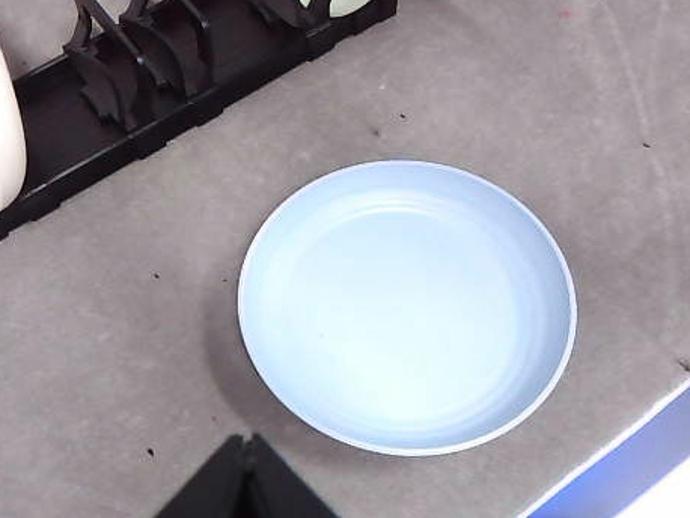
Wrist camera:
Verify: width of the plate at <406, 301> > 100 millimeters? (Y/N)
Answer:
Y
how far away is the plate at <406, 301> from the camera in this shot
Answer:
43.2 centimeters
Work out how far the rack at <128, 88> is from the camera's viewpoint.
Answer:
51.5 centimeters
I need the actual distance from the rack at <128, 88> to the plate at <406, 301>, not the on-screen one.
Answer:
26.3 centimeters
